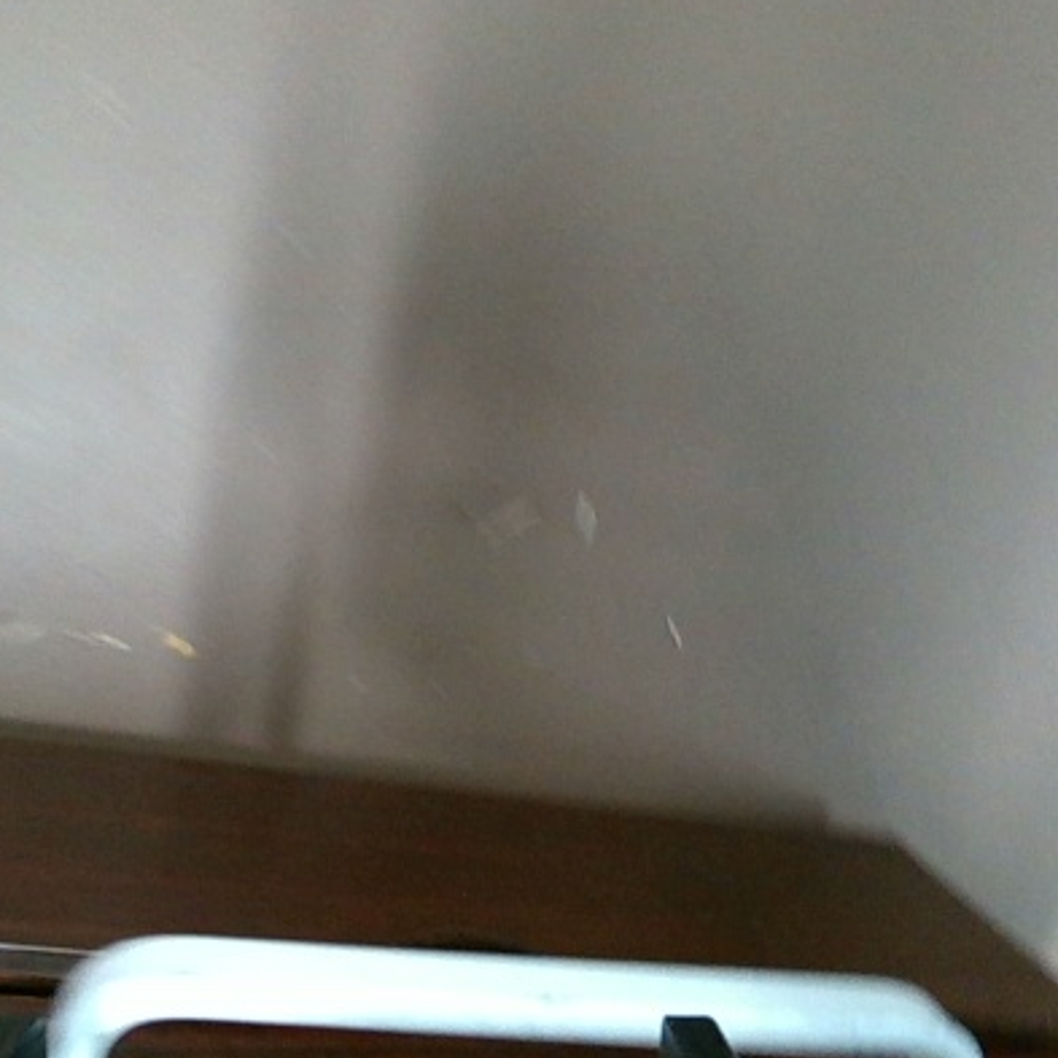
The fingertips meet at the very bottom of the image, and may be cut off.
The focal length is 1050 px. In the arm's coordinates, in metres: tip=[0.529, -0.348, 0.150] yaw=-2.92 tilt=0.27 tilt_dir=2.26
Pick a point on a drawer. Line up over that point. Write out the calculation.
Drawer: pixel (359, 922)
Where the gripper would land: (352, 1022)
Error right in the picture ≈ 0.005 m
Error up in the picture ≈ -0.024 m (measured in the arm's xy plane; from this camera angle, the point appears above the landing spot)
Picture right, in the arm's axes = (cos(yaw), sin(yaw)) = (cos(-2.92), sin(-2.92)) = (-0.976, -0.220)
Picture up, in the arm's axes = (-sin(yaw), cos(yaw)) = (0.220, -0.976)
Move = error right · picture right + error up · picture up = 0.005 · (-0.976, -0.220) + (-0.024) · (0.220, -0.976) = (-0.010, 0.022) m
Goal = tip + move = (0.529, -0.348) + (-0.010, 0.022) = (0.519, -0.326) m
Distance to move = √((-0.010)² + 0.022²) = 0.024 m
Lined up before the move (within 0.02 m)? 0.024 ≥ 0.02, so no
